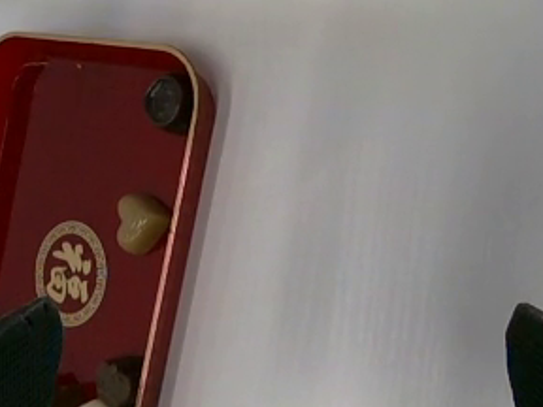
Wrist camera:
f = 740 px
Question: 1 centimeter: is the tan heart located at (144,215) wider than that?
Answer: Yes.

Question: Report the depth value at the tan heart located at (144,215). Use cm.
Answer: Depth: 34.8 centimeters.

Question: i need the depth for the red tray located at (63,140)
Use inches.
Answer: 15.6 inches, roughly.

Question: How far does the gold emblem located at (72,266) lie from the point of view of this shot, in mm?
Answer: Depth: 385 millimeters.

